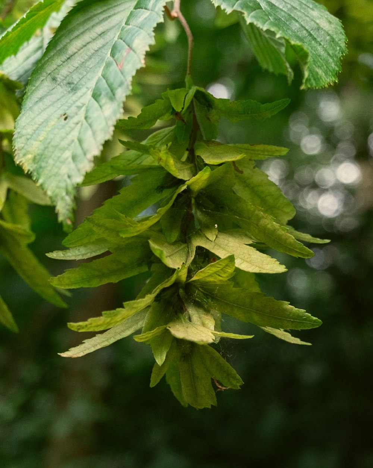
Please, the length of the small green leaflet near (256,308)? In centimeters, please. A rough figure will do. Don't use digits. three centimetres
Any idea how wide the cluster of leaves near (187,241) is? In centimeters, please. A rough figure will do. Don't use digits. seven centimetres
distance camera the cluster of leaves near (187,241)
In centimeters, please. A rough figure will do. Don't use digits. twenty centimetres
